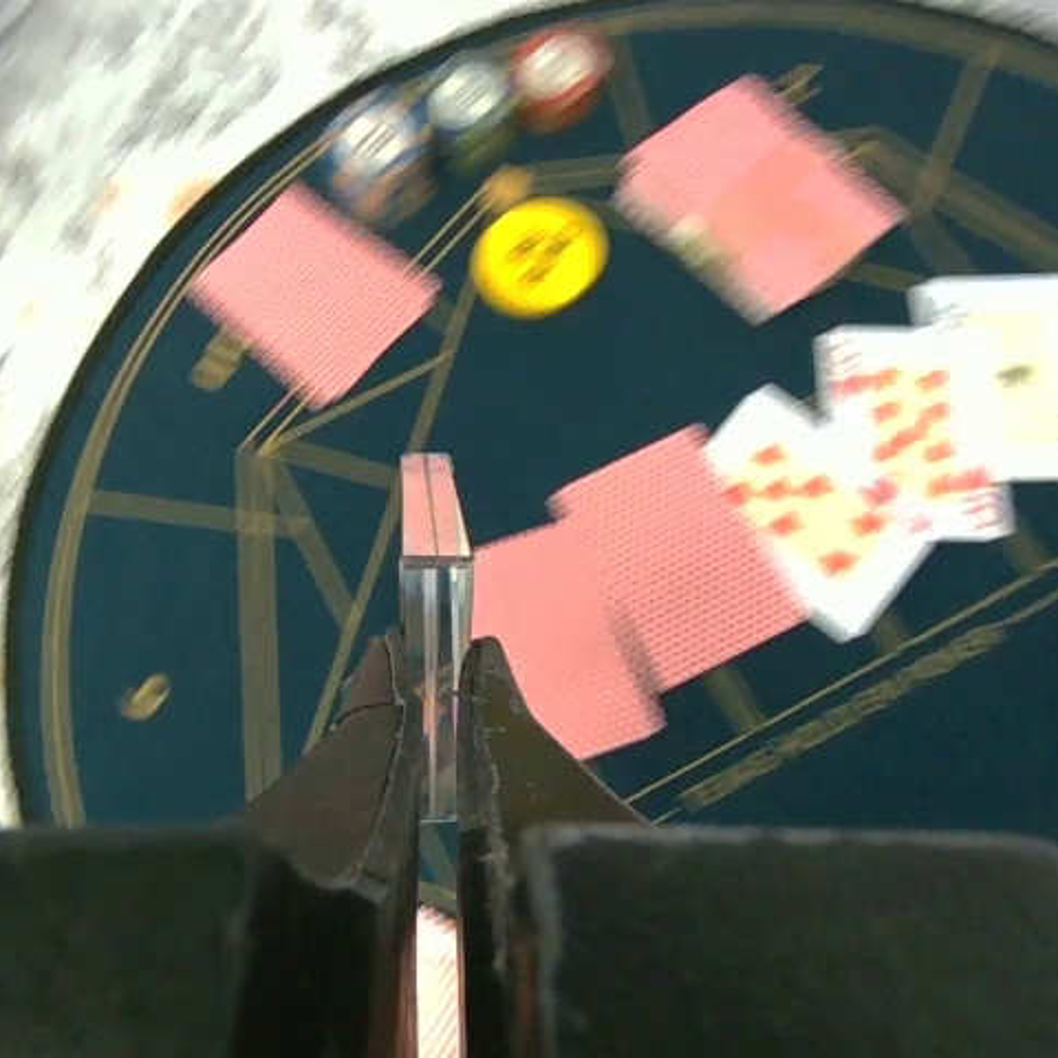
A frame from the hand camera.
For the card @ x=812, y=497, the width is 4.9 centimeters.
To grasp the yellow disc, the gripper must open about 6.0 centimeters.
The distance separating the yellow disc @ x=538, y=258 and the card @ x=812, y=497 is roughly 15.0 centimeters.
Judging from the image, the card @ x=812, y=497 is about 9.4 centimeters long.
